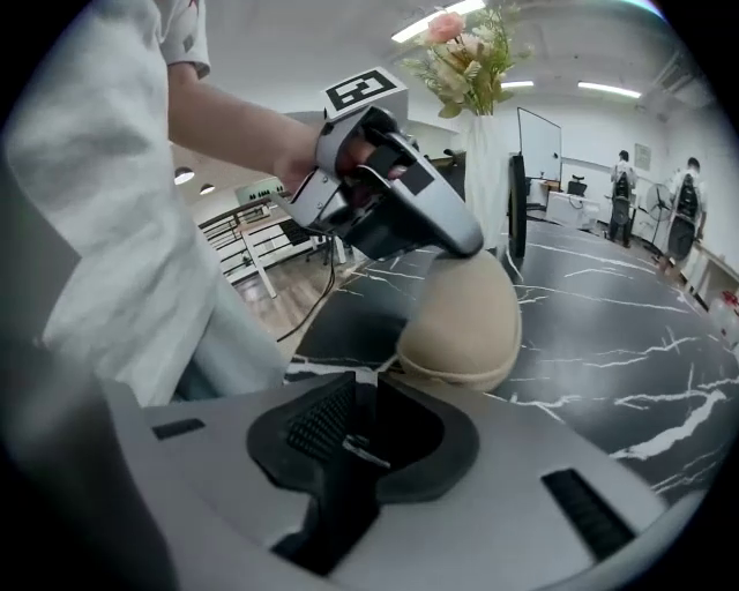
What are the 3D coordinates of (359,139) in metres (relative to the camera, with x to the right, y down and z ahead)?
(-0.007, -0.113, 0.106)

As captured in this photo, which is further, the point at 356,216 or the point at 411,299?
the point at 411,299

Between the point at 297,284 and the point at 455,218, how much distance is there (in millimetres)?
2019

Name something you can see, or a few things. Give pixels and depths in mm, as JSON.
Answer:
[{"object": "case", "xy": [463, 318], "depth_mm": 94}]

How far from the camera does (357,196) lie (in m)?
0.151

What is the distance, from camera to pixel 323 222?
140mm

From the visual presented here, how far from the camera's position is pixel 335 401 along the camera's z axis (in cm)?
8.3

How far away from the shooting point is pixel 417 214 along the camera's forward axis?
111mm

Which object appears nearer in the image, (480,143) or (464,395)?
(464,395)

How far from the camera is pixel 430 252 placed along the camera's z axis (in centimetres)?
29.7

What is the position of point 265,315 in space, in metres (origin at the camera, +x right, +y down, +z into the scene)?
(-0.997, 0.252, 1.502)

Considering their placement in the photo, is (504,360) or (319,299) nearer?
(504,360)

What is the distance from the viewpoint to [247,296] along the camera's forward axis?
190.8 centimetres

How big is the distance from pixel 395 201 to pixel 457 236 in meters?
0.050

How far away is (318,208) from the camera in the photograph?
0.433 ft

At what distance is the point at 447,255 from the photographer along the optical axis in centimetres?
13.1

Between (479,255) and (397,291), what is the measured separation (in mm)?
112

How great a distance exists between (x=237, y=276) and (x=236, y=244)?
53.2 cm
